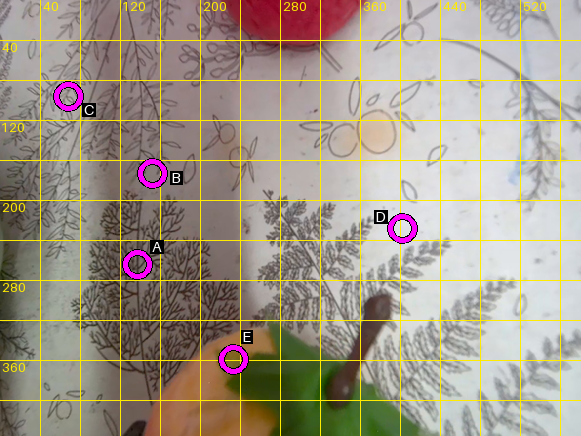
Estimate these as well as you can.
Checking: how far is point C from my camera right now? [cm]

Around 14.3 cm

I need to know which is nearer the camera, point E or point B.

Point E

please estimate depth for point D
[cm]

Around 11.0 cm

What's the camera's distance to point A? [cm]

Around 12.6 cm

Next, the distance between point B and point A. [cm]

Around 3.0 cm

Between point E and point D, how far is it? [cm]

Around 6.0 cm

